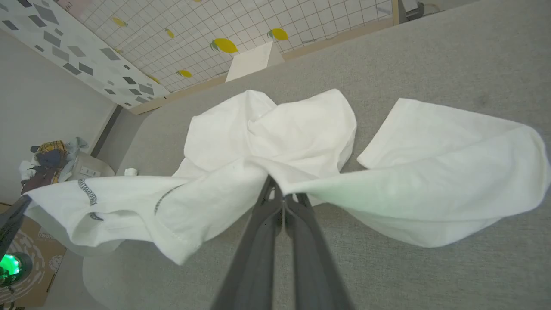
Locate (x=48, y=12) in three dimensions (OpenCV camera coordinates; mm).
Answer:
(-1056, -657, 902)

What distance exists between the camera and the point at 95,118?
171.9 centimetres

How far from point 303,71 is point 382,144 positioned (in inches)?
8.35

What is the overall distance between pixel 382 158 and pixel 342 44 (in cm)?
24.9

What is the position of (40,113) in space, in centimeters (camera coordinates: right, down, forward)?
(-162.0, -28.2, 137.4)

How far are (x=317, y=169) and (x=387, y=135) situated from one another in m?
0.088

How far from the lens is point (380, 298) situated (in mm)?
192

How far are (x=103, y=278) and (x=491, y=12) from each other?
79.5 centimetres

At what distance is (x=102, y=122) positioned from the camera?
5.788 feet

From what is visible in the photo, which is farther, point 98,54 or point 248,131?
point 98,54

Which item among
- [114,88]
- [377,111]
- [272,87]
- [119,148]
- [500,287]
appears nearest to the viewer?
[500,287]

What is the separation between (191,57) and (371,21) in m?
0.816

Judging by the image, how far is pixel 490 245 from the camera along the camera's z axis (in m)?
0.170

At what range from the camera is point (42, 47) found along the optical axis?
1108 mm

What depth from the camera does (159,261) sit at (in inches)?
13.68

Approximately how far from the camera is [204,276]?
29.3 centimetres

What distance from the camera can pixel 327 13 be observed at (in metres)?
0.767

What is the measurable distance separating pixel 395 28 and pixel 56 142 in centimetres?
169.3

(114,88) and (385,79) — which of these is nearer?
(385,79)

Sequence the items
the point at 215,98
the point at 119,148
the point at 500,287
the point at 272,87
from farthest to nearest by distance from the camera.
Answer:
1. the point at 119,148
2. the point at 215,98
3. the point at 272,87
4. the point at 500,287

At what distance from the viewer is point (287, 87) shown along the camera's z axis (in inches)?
14.81

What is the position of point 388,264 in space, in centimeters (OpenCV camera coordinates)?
(10.7, 10.4, 19.9)

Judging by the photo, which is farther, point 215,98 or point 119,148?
point 119,148
